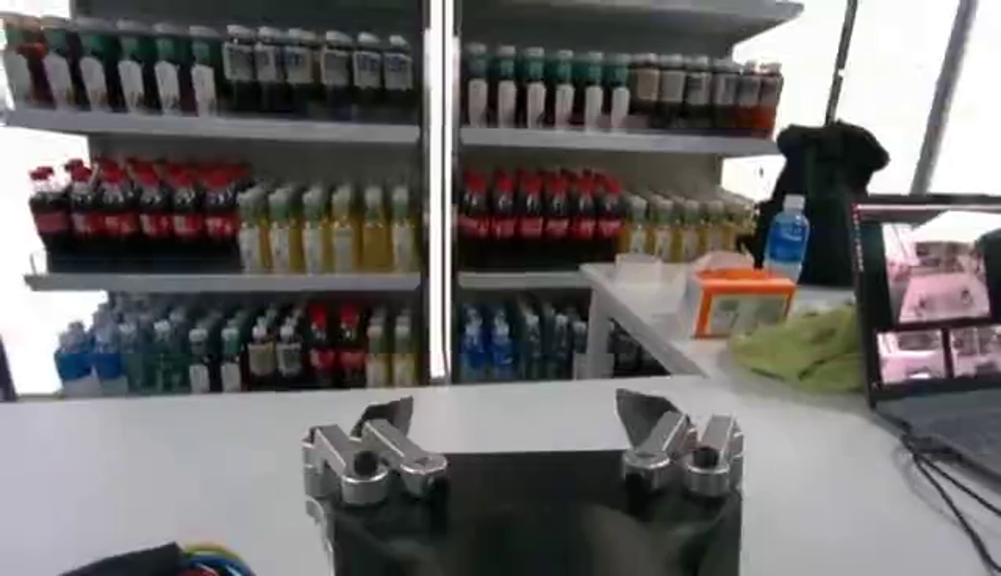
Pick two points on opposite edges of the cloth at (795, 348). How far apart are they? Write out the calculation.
Physical size ≈ 9.8 cm
Edges: (791, 316), (801, 389)
Size in pixels = √((801 − 791)² + (389 − 316)²) = 74 px
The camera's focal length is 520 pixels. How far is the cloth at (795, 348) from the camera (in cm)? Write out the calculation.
Depth = focal length × physical size / size in pixels = 520 × 9.8 / 74 = 68.9 cm
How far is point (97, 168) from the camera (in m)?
1.257
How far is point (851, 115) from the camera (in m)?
2.003
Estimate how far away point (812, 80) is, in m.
1.827
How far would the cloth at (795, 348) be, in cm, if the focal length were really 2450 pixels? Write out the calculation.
Depth = focal length × physical size / size in pixels = 2450 × 9.8 / 74 = 324.5 cm
